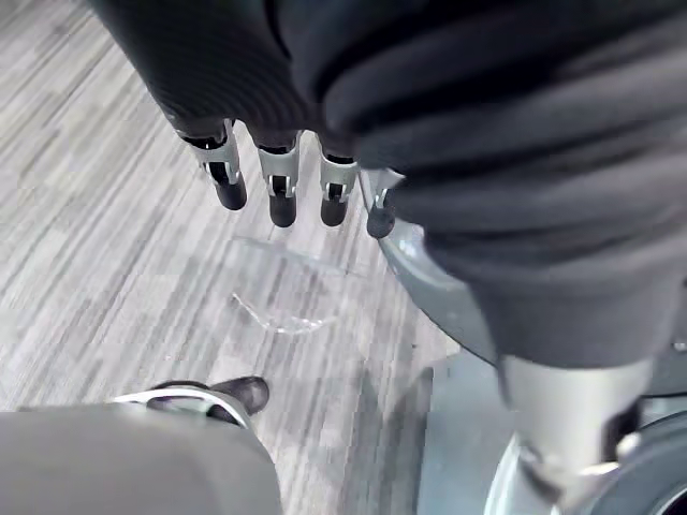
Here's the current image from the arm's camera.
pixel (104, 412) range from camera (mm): 141
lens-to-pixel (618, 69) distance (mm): 59
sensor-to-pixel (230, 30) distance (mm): 107
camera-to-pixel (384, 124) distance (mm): 99
